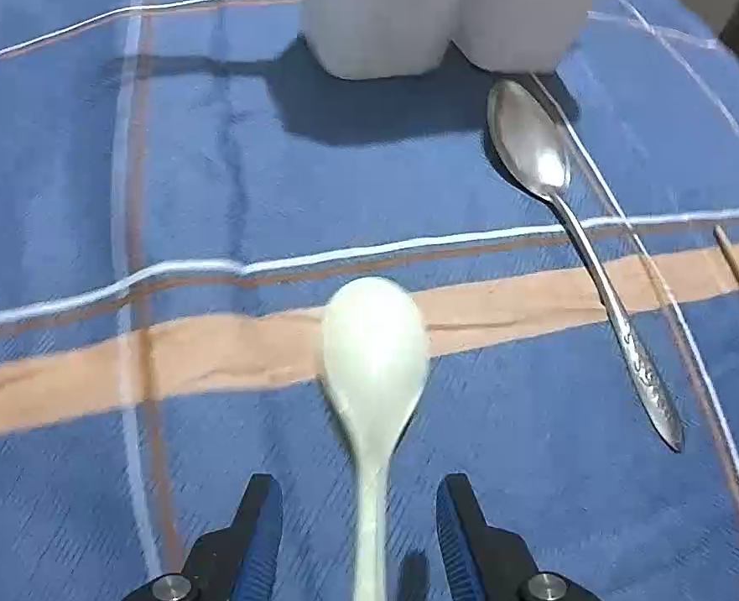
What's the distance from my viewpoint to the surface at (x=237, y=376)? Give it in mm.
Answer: Approximately 158 mm
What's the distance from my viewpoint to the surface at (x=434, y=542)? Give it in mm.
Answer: Approximately 142 mm
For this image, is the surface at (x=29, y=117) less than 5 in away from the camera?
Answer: No
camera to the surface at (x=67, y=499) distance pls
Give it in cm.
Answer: Approximately 12.9 cm
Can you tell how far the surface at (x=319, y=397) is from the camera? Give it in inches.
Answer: Approximately 6.3 in
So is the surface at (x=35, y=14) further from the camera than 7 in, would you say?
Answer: Yes
